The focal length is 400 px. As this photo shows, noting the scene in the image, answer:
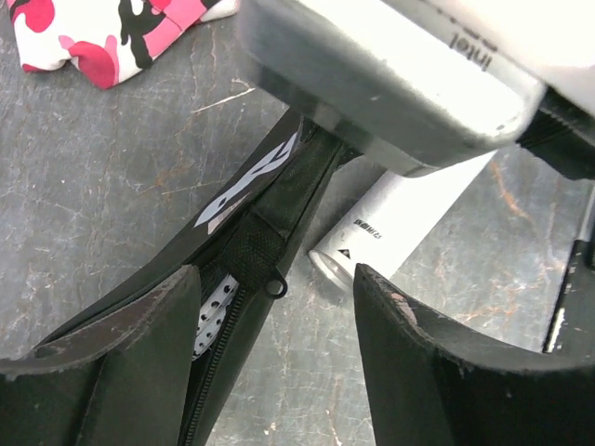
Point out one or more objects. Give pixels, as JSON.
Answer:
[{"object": "zipper pull ring", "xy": [277, 288]}]

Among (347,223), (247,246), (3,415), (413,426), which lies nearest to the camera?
(3,415)

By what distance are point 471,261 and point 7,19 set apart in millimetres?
528

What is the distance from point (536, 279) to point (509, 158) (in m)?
0.130

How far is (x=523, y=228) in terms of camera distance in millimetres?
423

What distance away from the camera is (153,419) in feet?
0.296

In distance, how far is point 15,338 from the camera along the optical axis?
332mm

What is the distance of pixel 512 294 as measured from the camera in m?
0.405

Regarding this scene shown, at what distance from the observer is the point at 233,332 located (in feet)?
0.526

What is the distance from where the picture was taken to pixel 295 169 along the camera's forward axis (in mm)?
165

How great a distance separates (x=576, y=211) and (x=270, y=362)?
358 millimetres

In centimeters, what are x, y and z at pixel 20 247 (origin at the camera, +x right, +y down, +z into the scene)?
(-24.8, 2.2, 34.8)

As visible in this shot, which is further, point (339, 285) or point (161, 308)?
point (339, 285)

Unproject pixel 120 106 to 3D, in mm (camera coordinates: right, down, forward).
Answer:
(-176, -116, 390)

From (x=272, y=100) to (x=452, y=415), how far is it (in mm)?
387

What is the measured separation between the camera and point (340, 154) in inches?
6.85

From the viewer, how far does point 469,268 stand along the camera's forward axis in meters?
0.405

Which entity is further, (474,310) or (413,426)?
(474,310)
